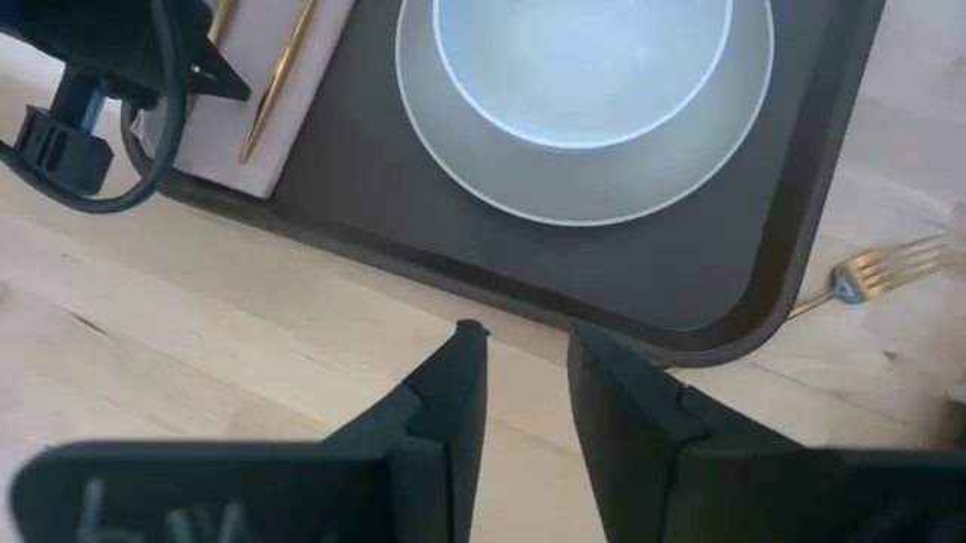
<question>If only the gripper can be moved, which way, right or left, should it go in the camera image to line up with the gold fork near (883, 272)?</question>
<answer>Right.</answer>
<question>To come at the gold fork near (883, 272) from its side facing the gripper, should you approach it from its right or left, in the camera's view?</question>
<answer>Left.</answer>
